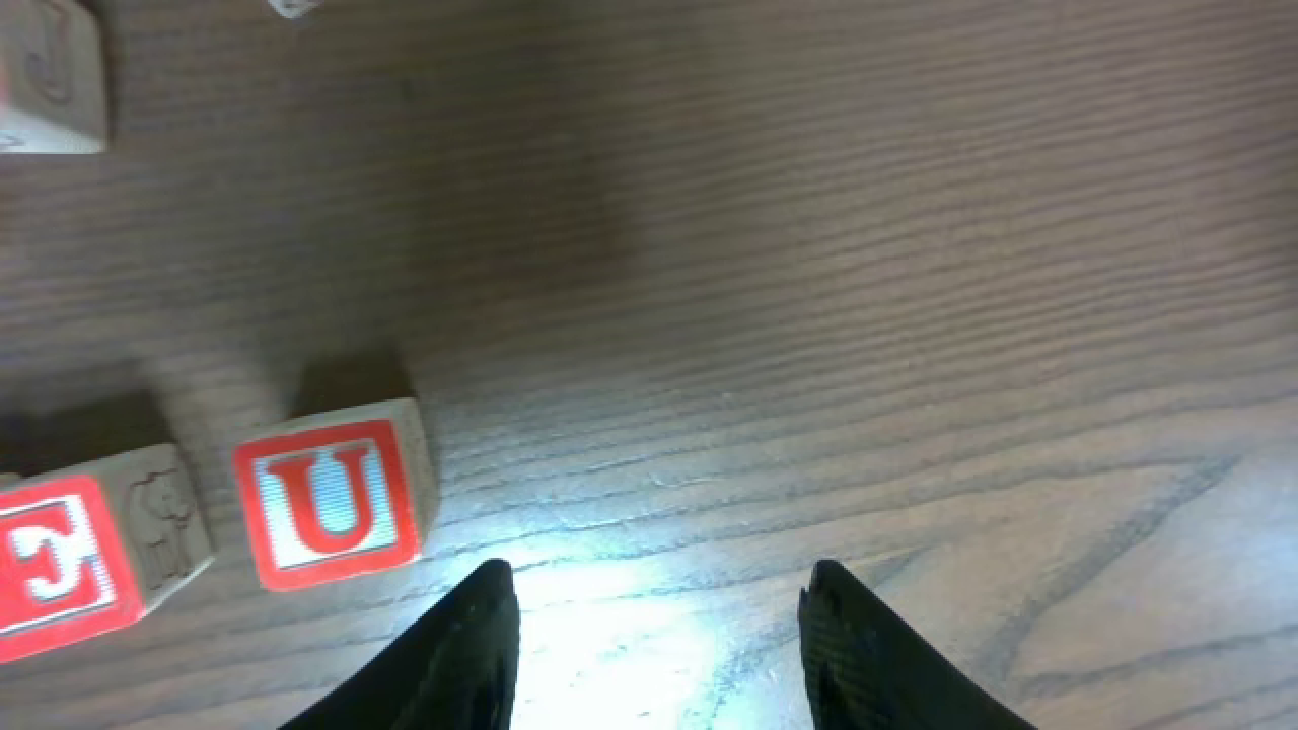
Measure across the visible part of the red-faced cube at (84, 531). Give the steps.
True size ~ 3.1 cm
Opposite edges: (68, 472), (113, 630)
Size in the image = sqrt((113 - 68)**2 + (630 - 472)**2) = 164 px
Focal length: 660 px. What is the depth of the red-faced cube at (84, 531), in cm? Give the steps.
Depth = focal length * true size / size in the image = 660 * 3.1 / 164 = 12.5 cm
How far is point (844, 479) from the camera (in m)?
0.18
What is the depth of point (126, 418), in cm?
14.6
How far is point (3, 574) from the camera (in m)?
0.12
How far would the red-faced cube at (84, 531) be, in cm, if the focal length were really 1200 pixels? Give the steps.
Depth = focal length * true size / size in the image = 1200 * 3.1 / 164 = 22.7 cm
